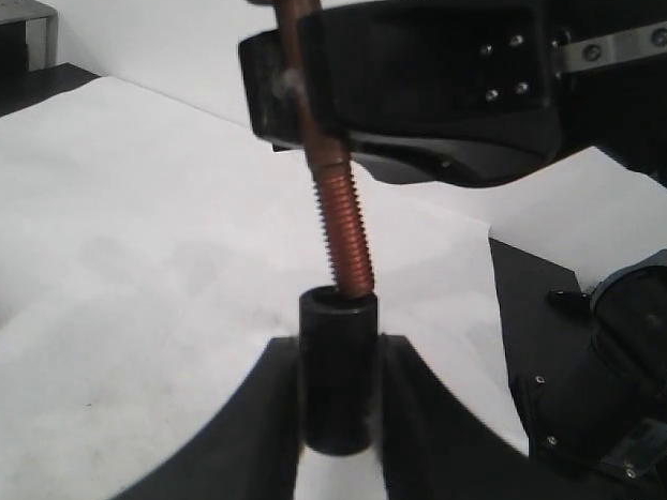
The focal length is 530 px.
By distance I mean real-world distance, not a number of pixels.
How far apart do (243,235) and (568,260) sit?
43.7 centimetres

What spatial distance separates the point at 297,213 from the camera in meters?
0.600

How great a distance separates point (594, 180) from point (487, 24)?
1.982ft

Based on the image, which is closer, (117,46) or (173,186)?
(173,186)

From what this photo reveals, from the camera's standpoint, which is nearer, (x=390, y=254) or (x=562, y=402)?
(x=562, y=402)

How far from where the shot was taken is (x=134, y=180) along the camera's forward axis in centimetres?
56.0

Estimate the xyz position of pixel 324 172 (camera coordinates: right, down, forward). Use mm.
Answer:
(-2, -16, 110)

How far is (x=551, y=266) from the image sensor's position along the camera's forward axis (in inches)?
27.31

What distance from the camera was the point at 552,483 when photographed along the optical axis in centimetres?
6.6

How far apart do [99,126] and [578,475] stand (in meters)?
0.599

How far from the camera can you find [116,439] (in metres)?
0.335

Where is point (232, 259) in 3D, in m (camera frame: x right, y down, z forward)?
(-0.096, 0.009, 0.504)

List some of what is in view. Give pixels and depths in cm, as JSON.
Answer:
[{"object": "copper-coloured bolt", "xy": [342, 233], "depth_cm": 10.9}, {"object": "short black sleeve", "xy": [337, 392], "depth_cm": 10.3}]

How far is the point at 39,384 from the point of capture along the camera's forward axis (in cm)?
34.7

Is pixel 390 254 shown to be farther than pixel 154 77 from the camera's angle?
No

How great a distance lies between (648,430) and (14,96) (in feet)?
2.414

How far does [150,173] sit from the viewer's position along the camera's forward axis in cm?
57.8

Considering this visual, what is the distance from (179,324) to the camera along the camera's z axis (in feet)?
1.388
